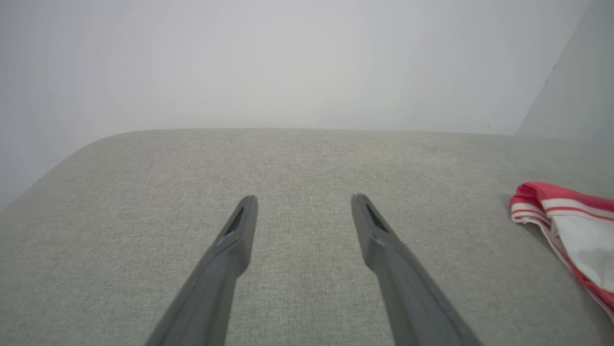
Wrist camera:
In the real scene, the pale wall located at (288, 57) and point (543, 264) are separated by 52 centimeters, point to point.
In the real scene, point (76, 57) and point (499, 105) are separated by 102 centimeters, point to point.
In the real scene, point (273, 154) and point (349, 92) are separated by 33 centimeters, point to point.
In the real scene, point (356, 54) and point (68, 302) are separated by 58 centimeters, point to point.
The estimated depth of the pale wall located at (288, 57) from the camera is 52 centimeters.
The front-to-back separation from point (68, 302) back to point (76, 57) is 31 centimeters.
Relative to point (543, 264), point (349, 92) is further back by 38 centimeters.
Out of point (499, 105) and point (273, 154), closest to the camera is point (273, 154).
